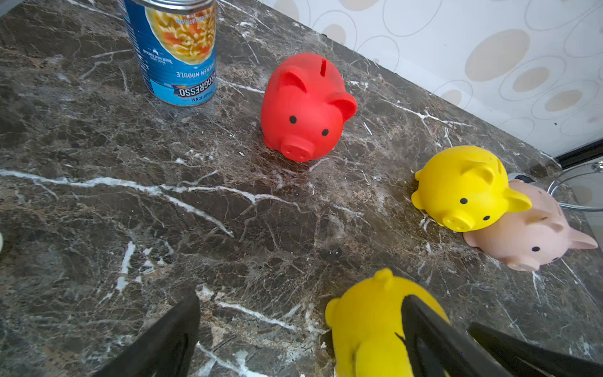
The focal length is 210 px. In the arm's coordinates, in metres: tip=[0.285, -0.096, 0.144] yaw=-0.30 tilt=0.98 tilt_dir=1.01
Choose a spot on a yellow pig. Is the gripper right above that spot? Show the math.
Yellow pig: at (465, 195)
Going straight down, the gripper lands at: (250, 305)
Gap right in the image ≈ 0.243 m
Gap up in the image ≈ 0.113 m
Image right, in the arm's axes = (cos(yaw), sin(yaw)) = (cos(-0.30), sin(-0.30)) = (0.955, -0.296)
Image up, in the arm's axes = (-sin(yaw), cos(yaw)) = (0.296, 0.955)
Move = gap right · image right + gap up · image up = 0.243 · (0.955, -0.296) + 0.113 · (0.296, 0.955) = (0.266, 0.036) m
Target = tip + move = (0.285, -0.096) + (0.266, 0.036) = (0.551, -0.060) m
Length of the move = √(0.266² + 0.036²) = 0.268 m
Lined up (within 0.02 m)? 0.268 ≥ 0.02, so no
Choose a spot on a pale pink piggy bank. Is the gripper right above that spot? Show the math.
Pale pink piggy bank: at (530, 237)
Going straight down, the gripper lands at: (250, 305)
Gap right in the image ≈ 0.338 m
Gap up in the image ≈ 0.070 m
Image right, in the arm's axes = (cos(yaw), sin(yaw)) = (cos(-0.30), sin(-0.30)) = (0.955, -0.296)
Image up, in the arm's axes = (-sin(yaw), cos(yaw)) = (0.296, 0.955)
Move = gap right · image right + gap up · image up = 0.338 · (0.955, -0.296) + 0.070 · (0.296, 0.955) = (0.344, -0.033) m
Target = tip + move = (0.285, -0.096) + (0.344, -0.033) = (0.629, -0.129) m
Length of the move = √(0.344² + (-0.033)²) = 0.346 m
Lined up (within 0.02 m)? 0.346 ≥ 0.02, so no
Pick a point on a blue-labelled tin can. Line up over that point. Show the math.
Blue-labelled tin can: at (170, 26)
Going straight down, the gripper lands at: (250, 305)
Gap right in the image ≈ -0.106 m
Gap up in the image ≈ 0.207 m
Image right, in the arm's axes = (cos(yaw), sin(yaw)) = (cos(-0.30), sin(-0.30)) = (0.955, -0.296)
Image up, in the arm's axes = (-sin(yaw), cos(yaw)) = (0.296, 0.955)
Move = gap right · image right + gap up · image up = -0.106 · (0.955, -0.296) + 0.207 · (0.296, 0.955) = (-0.040, 0.229) m
Target = tip + move = (0.285, -0.096) + (-0.040, 0.229) = (0.245, 0.133) m
Length of the move = √((-0.040)² + 0.229²) = 0.232 m
Lined up to begin with (within 0.02 m)? 0.232 ≥ 0.02, so no
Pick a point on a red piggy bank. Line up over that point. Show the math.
Red piggy bank: at (308, 106)
Going straight down, the gripper lands at: (250, 305)
Gap right in the image ≈ 0.026 m
Gap up in the image ≈ 0.164 m
Image right, in the arm's axes = (cos(yaw), sin(yaw)) = (cos(-0.30), sin(-0.30)) = (0.955, -0.296)
Image up, in the arm's axes = (-sin(yaw), cos(yaw)) = (0.296, 0.955)
Move = gap right · image right + gap up · image up = 0.026 · (0.955, -0.296) + 0.164 · (0.296, 0.955) = (0.073, 0.149) m
Target = tip + move = (0.285, -0.096) + (0.073, 0.149) = (0.358, 0.053) m
Length of the move = √(0.073² + 0.149²) = 0.166 m
Lined up to begin with (within 0.02 m)? 0.166 ≥ 0.02, so no
